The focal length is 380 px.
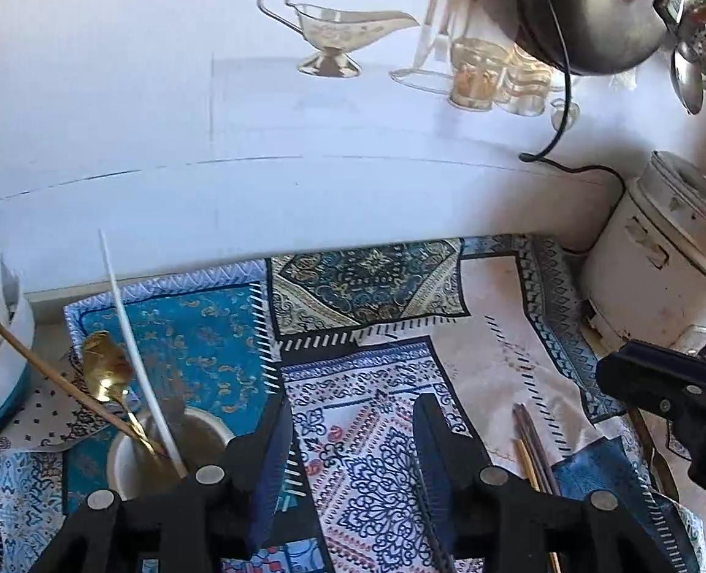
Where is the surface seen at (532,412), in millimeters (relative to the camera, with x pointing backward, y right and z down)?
(-370, 201, 138)

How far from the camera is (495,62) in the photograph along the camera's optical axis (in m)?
0.305

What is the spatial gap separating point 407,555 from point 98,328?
0.385m

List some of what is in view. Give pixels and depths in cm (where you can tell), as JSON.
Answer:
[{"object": "gold spoon", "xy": [105, 360], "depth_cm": 18.3}, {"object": "white stick", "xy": [132, 345], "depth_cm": 20.4}, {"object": "brown chopstick", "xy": [64, 383]}]

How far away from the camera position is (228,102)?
0.276 m

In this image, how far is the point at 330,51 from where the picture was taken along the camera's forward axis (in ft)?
0.883

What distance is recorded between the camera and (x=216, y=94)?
268mm

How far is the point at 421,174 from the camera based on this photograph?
386 mm

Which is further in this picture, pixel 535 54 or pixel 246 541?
pixel 535 54

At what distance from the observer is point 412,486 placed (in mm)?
298

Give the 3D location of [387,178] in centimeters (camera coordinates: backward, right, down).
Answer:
(-37.8, 3.6, -11.3)

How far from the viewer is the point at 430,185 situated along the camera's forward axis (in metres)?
0.399

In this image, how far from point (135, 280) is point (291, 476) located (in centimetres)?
25.8

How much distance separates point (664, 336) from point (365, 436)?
415 millimetres

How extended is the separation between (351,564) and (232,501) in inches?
9.64

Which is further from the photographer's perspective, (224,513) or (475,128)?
(475,128)

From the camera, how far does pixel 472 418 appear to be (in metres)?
0.356

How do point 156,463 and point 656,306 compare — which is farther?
point 656,306
